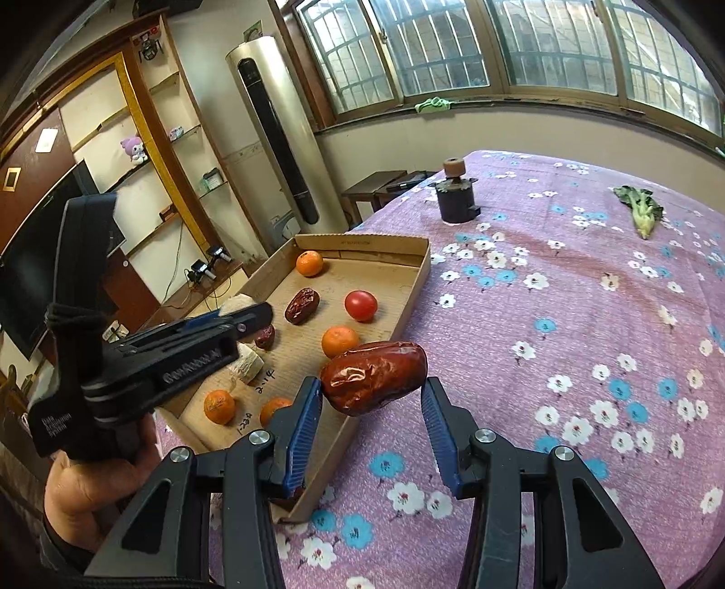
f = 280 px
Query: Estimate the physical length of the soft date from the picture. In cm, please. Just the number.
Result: 4.8
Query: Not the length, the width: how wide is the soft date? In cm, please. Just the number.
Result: 2.9
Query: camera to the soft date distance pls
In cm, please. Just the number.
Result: 11.2
